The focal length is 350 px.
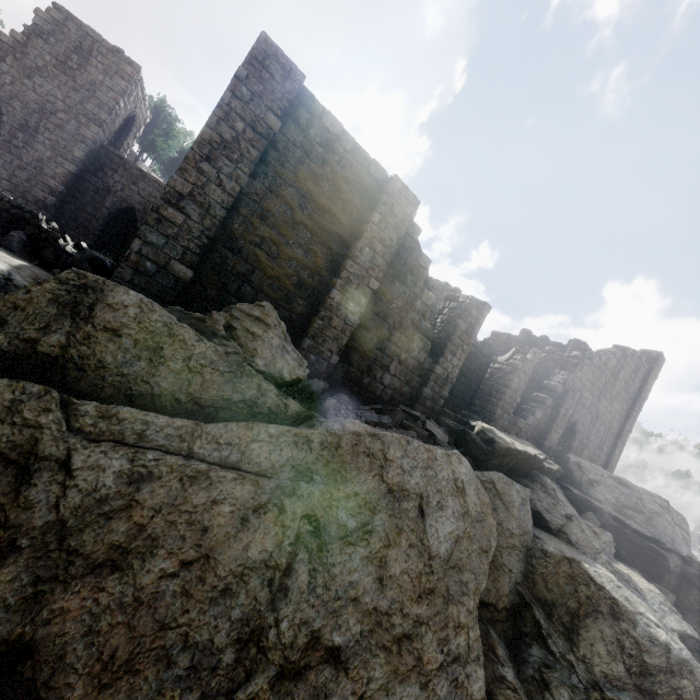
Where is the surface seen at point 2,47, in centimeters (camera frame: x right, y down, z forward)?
(-1696, -1477, 1709)

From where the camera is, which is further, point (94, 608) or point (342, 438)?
point (342, 438)

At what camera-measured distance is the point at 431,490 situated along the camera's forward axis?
731 centimetres

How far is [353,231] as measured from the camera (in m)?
10.6

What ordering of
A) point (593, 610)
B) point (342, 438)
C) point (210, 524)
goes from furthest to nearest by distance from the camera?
1. point (593, 610)
2. point (342, 438)
3. point (210, 524)

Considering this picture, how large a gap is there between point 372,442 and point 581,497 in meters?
13.9

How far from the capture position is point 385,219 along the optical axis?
10.7 meters

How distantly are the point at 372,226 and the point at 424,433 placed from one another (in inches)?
255

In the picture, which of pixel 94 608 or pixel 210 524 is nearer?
pixel 94 608

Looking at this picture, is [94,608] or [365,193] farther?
[365,193]

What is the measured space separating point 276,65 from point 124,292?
6.63 metres

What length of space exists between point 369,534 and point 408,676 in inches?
86.2

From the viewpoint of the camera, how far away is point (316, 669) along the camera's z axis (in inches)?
204

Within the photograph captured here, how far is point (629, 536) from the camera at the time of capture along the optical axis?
14328 mm

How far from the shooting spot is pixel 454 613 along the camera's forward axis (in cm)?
657

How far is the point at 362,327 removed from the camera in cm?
1143

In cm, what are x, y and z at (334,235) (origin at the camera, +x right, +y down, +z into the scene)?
(-47, -335, 1027)

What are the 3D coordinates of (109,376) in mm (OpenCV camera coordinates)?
(-3987, 445, 5812)

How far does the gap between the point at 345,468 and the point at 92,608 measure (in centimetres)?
395

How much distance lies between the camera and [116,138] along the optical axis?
73.6ft

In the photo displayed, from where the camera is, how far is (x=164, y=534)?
15.8 feet

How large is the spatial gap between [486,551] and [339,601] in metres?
3.68

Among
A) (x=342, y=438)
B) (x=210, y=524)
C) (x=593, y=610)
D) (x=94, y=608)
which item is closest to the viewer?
(x=94, y=608)
